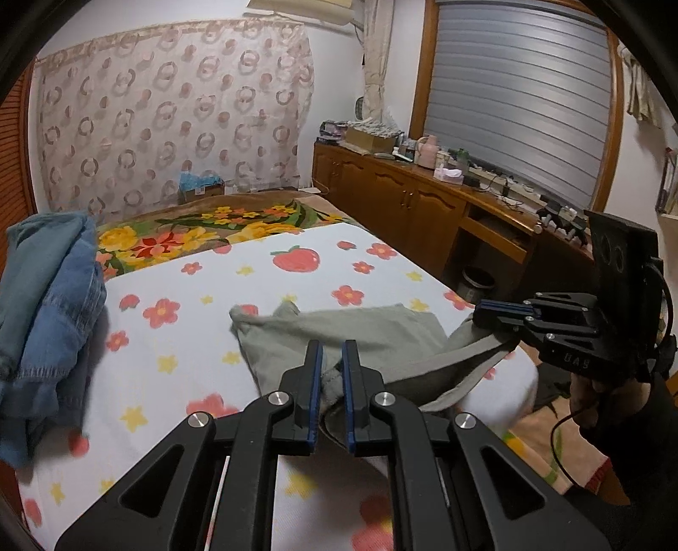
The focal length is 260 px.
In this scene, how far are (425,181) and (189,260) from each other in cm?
133.4

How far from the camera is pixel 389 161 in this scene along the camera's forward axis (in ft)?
5.111

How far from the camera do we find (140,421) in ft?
0.555

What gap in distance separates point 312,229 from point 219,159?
5.480 feet

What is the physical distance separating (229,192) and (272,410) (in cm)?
208.7

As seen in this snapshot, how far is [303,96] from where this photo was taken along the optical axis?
1.695m

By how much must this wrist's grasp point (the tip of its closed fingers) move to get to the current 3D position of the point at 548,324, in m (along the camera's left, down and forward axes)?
(-0.159, -0.008, 0.013)

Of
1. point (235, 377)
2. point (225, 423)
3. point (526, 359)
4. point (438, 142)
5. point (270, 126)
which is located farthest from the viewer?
point (270, 126)

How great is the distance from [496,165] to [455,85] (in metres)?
0.648

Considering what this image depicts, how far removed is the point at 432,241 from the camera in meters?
1.410

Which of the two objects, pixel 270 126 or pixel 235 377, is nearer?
pixel 235 377

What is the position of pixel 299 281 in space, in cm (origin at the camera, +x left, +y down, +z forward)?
(4.6, -0.7, 36.3)

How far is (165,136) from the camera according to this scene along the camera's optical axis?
1351 millimetres

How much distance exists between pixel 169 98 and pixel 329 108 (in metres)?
1.309

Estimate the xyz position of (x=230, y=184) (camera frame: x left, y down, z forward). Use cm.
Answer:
(79.8, -79.7, 183.5)

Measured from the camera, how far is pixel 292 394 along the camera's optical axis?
87 millimetres

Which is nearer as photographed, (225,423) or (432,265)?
(225,423)

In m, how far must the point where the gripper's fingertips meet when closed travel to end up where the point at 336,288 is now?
0.234

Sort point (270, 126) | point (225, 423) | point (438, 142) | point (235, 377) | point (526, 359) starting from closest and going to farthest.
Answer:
point (225, 423)
point (235, 377)
point (526, 359)
point (438, 142)
point (270, 126)

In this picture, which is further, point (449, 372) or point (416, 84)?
point (416, 84)

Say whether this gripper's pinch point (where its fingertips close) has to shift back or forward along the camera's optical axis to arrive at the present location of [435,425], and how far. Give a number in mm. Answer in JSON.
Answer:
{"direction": "back", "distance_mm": 60}

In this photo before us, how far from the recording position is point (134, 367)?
21.1 cm

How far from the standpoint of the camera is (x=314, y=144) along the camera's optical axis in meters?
2.020

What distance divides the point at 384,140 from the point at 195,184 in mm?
1365

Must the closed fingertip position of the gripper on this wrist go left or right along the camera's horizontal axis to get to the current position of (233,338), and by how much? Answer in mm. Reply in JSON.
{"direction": "left", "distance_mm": 108}

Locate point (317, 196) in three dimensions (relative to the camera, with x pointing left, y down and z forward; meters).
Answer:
(0.088, -0.523, 1.471)

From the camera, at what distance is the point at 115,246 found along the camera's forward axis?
82.4 cm
